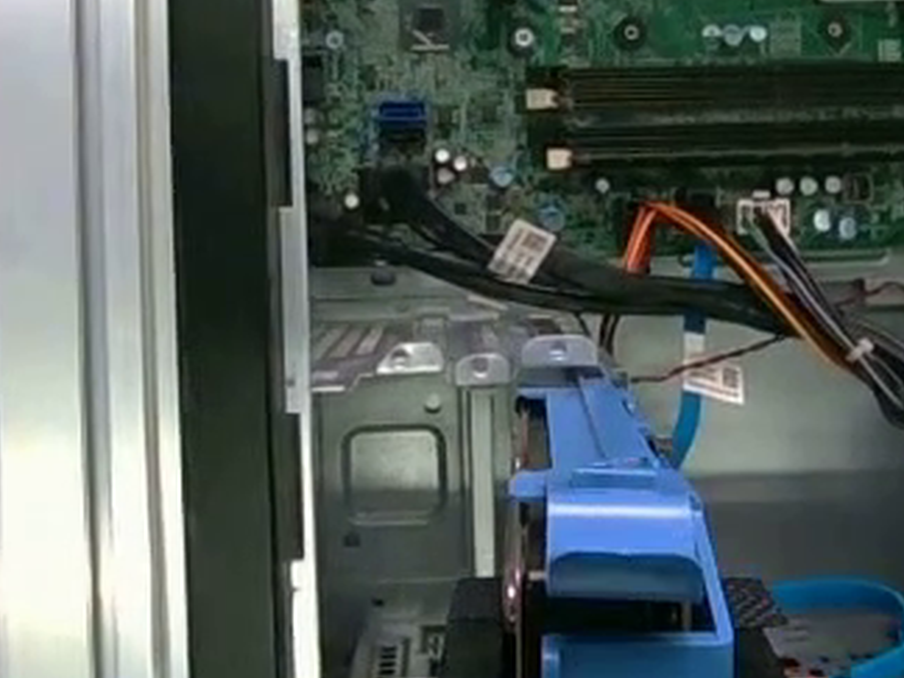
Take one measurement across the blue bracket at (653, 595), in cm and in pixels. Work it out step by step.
Real span ≈ 1.9 cm
Opposite edges: (549, 605), (721, 590)
Span in pixels = √((721 - 549)² + (605 - 590)²) = 173 px
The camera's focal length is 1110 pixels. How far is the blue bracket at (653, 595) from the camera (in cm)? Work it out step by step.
Distance from the camera = focal length × real span / span in pixels = 1110 × 1.9 / 173 = 12.2 cm
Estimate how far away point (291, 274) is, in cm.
24.1
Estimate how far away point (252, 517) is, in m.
0.233
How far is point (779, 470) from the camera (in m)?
0.423
